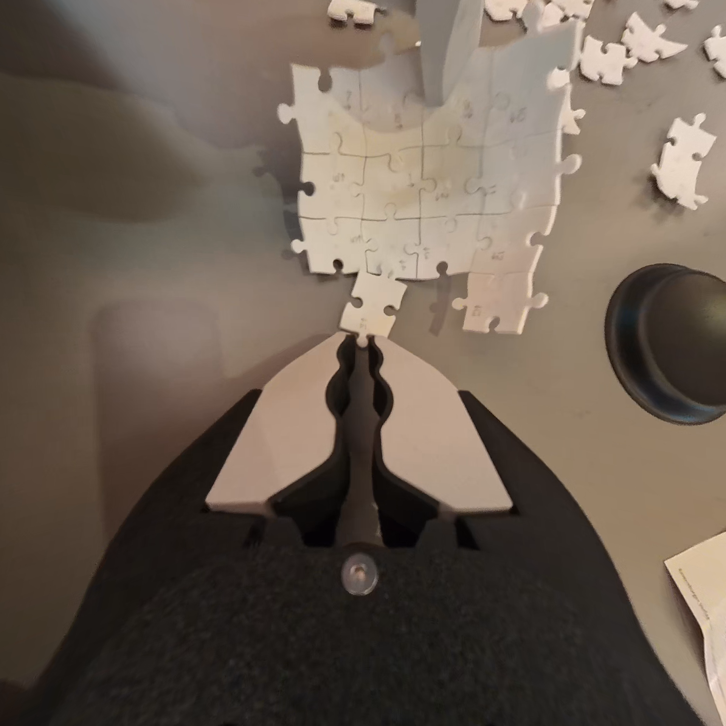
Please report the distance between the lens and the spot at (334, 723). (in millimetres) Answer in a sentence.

The range from the camera to the spot at (334, 723) is 36 mm.

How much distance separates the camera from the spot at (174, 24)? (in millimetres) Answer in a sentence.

The estimated depth of the spot at (174, 24) from the camera is 154 mm.

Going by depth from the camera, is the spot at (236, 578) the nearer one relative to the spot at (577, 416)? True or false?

true

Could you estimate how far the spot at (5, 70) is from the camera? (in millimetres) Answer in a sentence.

The camera's distance to the spot at (5, 70) comes out to 139 mm.

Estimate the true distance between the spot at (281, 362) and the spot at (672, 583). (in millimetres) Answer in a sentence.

The distance separating the spot at (281, 362) and the spot at (672, 583) is roughly 224 mm.

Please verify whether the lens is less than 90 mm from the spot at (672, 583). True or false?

false

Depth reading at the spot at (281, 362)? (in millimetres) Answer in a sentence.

The camera's distance to the spot at (281, 362) comes out to 141 mm.

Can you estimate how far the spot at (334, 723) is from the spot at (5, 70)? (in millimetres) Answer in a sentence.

The direct distance between the spot at (5, 70) and the spot at (334, 723) works out to 259 mm.

